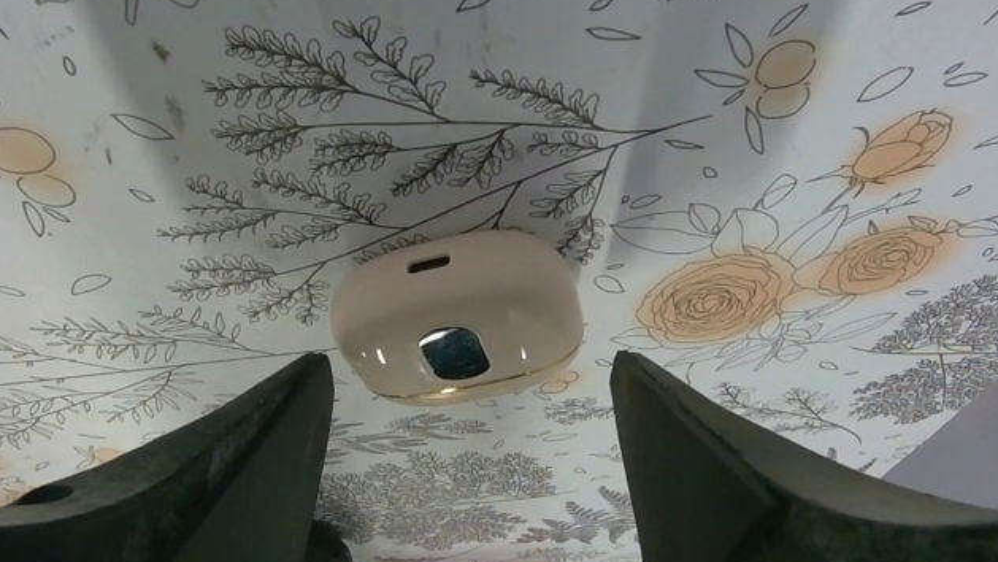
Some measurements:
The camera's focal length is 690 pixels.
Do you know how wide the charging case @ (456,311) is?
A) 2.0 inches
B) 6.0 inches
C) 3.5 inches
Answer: A
